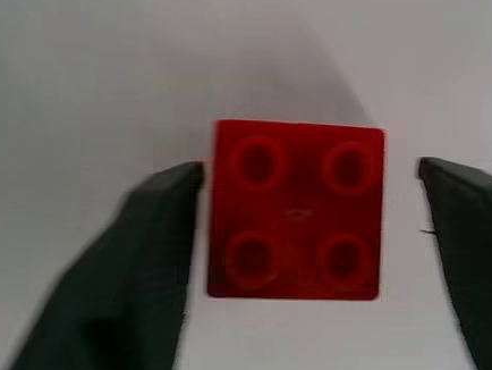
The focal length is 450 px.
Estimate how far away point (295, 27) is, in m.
0.124
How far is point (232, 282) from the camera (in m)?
0.088
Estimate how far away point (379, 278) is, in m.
0.090
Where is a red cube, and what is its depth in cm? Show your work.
Pixel: (298, 208)
Edges: (210, 208), (381, 214)
Apparent span = √((381 − 210)² + (214 − 208)²) = 171 px
True span ≈ 3.4 cm
Depth = focal length × true span ÷ apparent span = 450 × 3.4 ÷ 171 = 8.9 cm
